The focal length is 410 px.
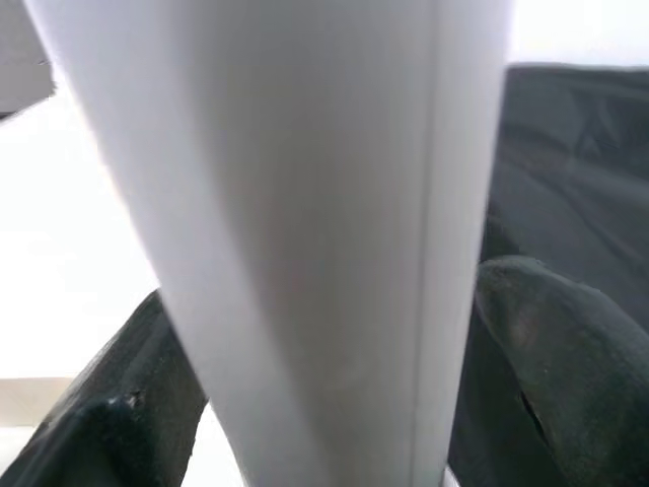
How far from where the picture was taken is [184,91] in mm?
58

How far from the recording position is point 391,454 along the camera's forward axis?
2.71 inches

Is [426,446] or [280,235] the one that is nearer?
[280,235]

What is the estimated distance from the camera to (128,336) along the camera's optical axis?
0.067 m

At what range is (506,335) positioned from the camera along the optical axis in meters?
0.080

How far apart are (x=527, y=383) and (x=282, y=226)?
0.056 m

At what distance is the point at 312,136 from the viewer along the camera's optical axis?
1.83 inches

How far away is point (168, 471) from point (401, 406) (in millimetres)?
39

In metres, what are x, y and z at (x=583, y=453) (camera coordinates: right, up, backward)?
(0.039, -0.033, -0.062)

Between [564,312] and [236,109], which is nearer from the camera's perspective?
[236,109]

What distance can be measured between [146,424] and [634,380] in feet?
0.230

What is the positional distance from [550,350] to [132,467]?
0.232ft

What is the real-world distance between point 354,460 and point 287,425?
0.50 inches

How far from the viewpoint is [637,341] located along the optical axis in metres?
0.063

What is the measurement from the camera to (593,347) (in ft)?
0.217

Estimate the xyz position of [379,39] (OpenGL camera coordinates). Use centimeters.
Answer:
(0.7, 2.6, -5.3)

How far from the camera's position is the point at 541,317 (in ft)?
0.243

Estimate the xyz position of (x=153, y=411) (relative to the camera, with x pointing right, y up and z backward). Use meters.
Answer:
(-0.026, -0.026, -0.061)

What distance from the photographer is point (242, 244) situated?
2.13 inches

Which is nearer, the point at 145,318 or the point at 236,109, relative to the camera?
the point at 236,109
